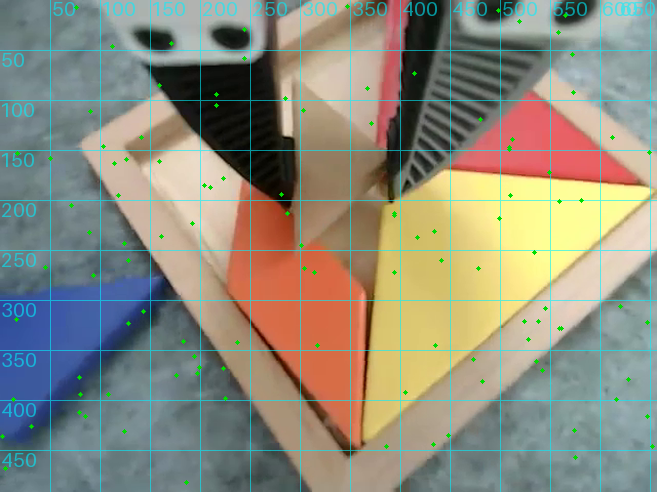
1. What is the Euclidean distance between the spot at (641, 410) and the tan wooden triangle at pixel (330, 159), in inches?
~3.6 inches
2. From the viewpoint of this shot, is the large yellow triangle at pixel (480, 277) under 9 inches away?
yes
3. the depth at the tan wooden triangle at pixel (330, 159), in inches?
~4.5 inches
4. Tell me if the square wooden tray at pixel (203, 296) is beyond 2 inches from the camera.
yes
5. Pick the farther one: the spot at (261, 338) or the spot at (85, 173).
the spot at (85, 173)
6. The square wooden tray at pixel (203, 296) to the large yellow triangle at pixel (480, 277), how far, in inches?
~2.5 inches
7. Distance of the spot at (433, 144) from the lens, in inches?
~3.9 inches
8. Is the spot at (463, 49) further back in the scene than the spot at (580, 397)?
no
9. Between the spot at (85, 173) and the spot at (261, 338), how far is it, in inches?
~2.7 inches
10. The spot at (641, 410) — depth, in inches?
~4.1 inches
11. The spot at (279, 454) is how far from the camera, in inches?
~3.8 inches
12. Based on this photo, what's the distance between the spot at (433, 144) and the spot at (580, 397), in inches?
~2.5 inches
